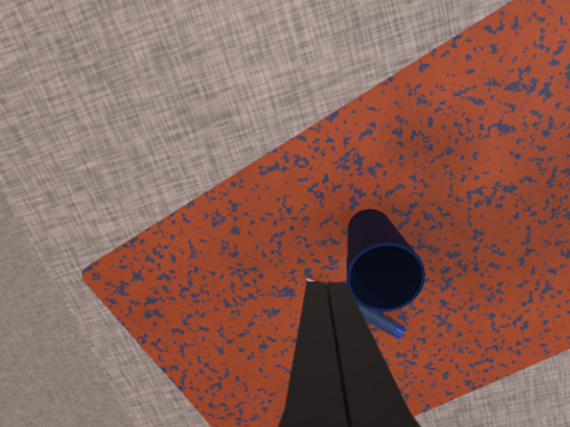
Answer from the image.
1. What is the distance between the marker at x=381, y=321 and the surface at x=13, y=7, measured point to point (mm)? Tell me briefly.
About 524mm.
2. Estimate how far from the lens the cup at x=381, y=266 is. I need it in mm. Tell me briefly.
Estimated at 471mm.
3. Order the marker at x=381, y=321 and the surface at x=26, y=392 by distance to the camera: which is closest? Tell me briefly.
The marker at x=381, y=321, I think.
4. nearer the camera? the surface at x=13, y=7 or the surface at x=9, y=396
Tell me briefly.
The surface at x=13, y=7 is closer to the camera.
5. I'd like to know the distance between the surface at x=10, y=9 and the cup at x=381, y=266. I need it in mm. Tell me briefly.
About 464mm apart.
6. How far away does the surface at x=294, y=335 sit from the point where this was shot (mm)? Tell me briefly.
It's about 563mm away.
